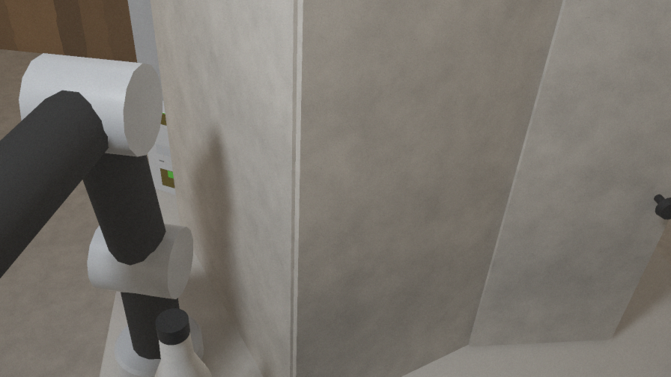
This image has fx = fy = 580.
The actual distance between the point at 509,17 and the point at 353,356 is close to 16.3 in.
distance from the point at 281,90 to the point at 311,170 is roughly 2.8 in
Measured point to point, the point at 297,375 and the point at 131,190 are 10.8 in apart.
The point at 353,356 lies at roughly 27.0 in from the camera.
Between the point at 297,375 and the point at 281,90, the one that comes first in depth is the point at 281,90.
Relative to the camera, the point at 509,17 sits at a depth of 20.5 in.
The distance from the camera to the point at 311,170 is 19.5 in.
